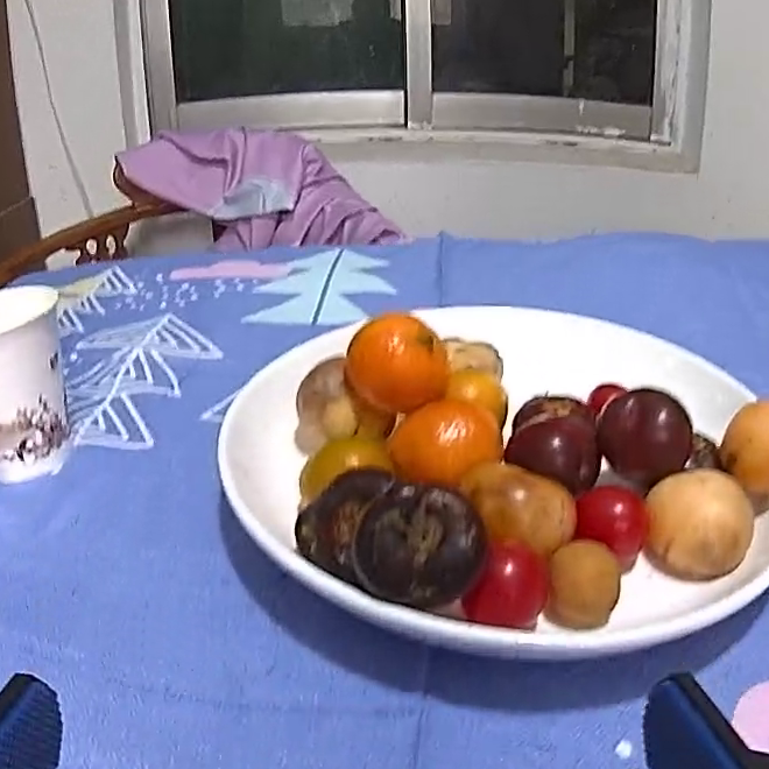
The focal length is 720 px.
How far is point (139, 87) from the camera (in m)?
1.25
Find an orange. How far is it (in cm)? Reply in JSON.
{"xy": [396, 365], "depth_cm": 29.0}
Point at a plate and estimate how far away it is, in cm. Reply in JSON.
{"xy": [551, 354], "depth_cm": 38.4}
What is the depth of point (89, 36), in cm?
112.4
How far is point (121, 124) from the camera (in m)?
1.24
